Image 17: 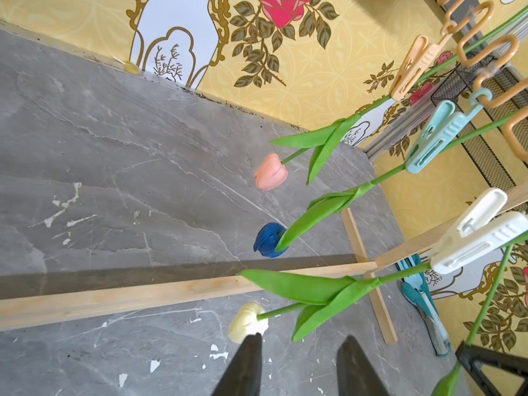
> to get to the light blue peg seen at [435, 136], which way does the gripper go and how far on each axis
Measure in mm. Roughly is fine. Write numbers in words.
One hundred eight millimetres to the right; thirty-eight millimetres up; one hundred thirty-nine millimetres forward.
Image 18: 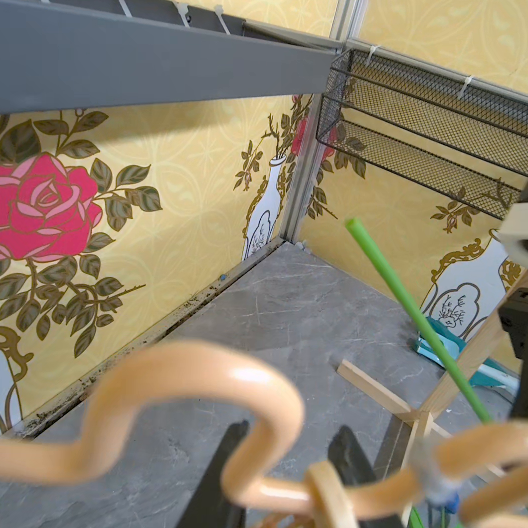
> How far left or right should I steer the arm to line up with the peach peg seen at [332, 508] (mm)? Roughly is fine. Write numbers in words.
Nine millimetres to the right.
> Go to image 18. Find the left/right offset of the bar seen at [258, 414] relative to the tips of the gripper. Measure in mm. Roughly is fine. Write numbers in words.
Five millimetres to the left.
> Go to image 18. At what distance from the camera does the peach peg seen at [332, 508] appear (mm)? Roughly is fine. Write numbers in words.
Sixty-five millimetres.
